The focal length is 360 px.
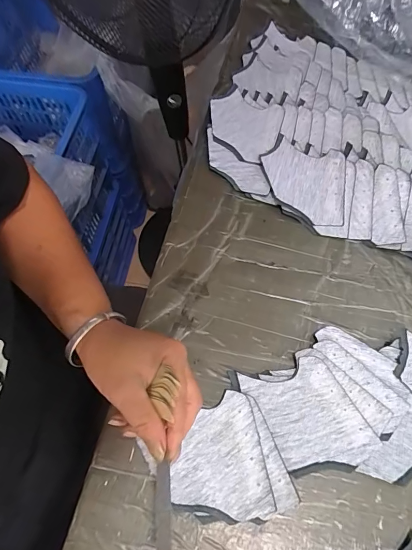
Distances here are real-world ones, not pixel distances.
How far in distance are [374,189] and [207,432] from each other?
0.345 m

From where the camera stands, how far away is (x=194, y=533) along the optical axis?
0.985 feet

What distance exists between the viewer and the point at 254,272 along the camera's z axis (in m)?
0.413

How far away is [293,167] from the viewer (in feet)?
1.533

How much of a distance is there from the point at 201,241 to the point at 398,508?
0.328 m

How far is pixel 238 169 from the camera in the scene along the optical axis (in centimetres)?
47.4

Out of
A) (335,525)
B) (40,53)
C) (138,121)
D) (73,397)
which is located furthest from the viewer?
(40,53)

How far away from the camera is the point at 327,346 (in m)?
0.363

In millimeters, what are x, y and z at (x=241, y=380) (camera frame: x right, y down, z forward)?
(37, 104, 353)

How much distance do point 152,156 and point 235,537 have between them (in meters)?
0.930

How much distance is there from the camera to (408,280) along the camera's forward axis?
40.7cm

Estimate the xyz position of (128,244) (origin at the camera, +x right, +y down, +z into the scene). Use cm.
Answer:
(-25.3, -10.3, 123.8)

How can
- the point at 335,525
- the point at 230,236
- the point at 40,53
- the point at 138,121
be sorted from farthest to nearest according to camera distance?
the point at 40,53 > the point at 138,121 > the point at 230,236 > the point at 335,525

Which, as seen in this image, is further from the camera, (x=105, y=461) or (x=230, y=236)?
(x=230, y=236)

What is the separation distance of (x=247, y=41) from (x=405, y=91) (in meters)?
0.276

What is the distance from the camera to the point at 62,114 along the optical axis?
0.918 metres

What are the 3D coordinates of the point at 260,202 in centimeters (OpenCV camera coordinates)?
(7.0, -9.2, 45.6)

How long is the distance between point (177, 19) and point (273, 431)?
1.910ft

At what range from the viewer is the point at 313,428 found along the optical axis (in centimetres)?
32.8

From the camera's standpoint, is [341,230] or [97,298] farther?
[341,230]

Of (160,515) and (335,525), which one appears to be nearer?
(160,515)

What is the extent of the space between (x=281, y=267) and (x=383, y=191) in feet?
0.540

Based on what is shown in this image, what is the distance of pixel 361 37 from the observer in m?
0.507
